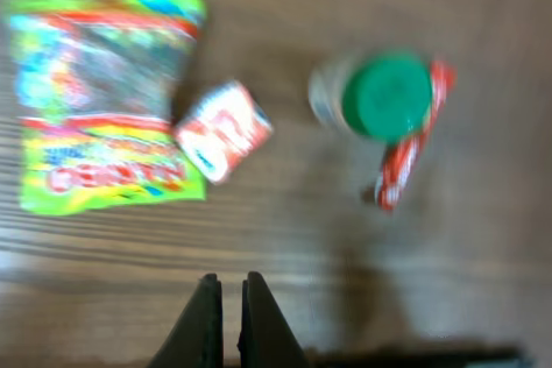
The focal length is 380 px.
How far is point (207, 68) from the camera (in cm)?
32.9
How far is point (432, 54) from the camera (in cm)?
38.1
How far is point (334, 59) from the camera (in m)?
0.35
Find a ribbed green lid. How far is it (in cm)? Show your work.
Location: (388, 94)
Endpoints: (387, 52), (387, 141)
Span in pixels = 141 - 52 = 89 px
Physical span ≈ 6.6 cm
Depth = focal length * physical span / span in pixels = 380 * 6.6 / 89 = 28.2 cm
